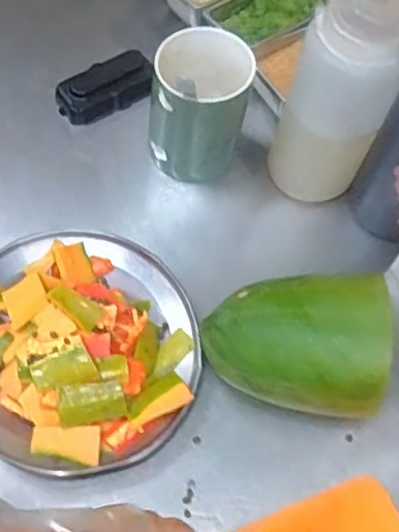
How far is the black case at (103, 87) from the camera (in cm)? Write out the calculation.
Endpoints: (57, 108), (153, 66)
Actual size ≈ 10.7 cm
Size in the image = √((153 − 57)² + (108 − 66)²) = 105 px
Focal length ≈ 650 px
Distance = focal length × actual size / size in the image = 650 × 10.7 / 105 = 66.2 cm
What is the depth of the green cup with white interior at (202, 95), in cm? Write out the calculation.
Endpoints: (216, 27), (176, 181)
Actual size ≈ 14.8 cm
Size in the image = √((216 − 176)² + (181 − 27)²) = 159 px
Distance = focal length × actual size / size in the image = 650 × 14.8 / 159 = 60.5 cm
